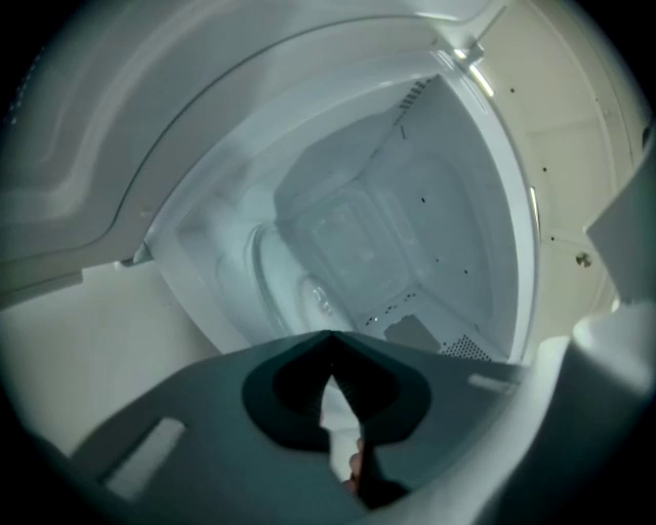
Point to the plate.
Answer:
(292, 276)

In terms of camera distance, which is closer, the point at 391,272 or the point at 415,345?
the point at 415,345

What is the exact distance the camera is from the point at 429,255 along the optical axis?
241 millimetres

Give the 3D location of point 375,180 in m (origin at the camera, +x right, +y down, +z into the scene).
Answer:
(0.084, -0.137, 0.248)

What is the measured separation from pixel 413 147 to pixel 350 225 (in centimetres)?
20.9

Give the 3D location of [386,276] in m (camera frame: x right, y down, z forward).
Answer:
(0.139, 0.040, 0.346)

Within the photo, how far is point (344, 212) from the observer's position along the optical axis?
0.323 m

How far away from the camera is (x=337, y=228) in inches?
13.08

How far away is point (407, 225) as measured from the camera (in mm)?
253

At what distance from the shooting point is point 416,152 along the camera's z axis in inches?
5.17

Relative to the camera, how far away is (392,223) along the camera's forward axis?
29.4 centimetres

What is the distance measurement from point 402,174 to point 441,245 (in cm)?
11.9

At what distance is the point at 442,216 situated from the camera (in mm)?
170

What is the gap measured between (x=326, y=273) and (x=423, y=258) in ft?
0.678

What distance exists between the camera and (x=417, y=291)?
0.320 m

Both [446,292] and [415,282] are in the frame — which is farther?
[415,282]

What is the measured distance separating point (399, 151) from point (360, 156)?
0.176ft

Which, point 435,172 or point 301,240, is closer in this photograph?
point 435,172
